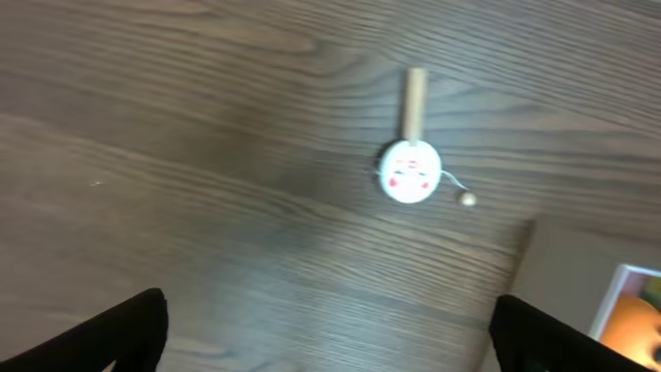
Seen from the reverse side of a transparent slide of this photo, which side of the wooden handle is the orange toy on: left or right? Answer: left
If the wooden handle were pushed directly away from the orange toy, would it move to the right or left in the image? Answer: left
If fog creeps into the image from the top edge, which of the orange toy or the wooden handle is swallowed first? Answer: the wooden handle
